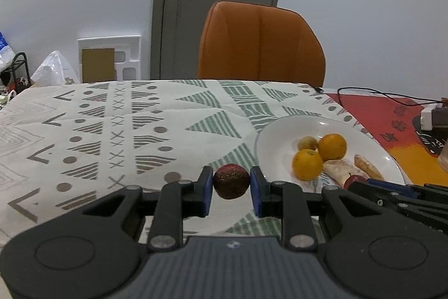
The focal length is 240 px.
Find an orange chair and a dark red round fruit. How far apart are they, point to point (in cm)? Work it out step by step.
Orange chair: at (260, 46), depth ~ 79.2 cm
Dark red round fruit: at (231, 182), depth ~ 13.1 cm
Offset in the image plane ~ 29.2 cm
Depth offset = 79.2 - 13.1 = 66.1 cm
Total distance = sqrt(offset in the image plane**2 + depth offset**2) = sqrt(29.2**2 + 66.1**2) = 72.3 cm
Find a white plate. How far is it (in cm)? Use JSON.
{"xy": [276, 132], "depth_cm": 31.3}
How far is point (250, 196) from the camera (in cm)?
24.9
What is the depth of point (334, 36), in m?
1.137
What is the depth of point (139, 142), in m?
0.291
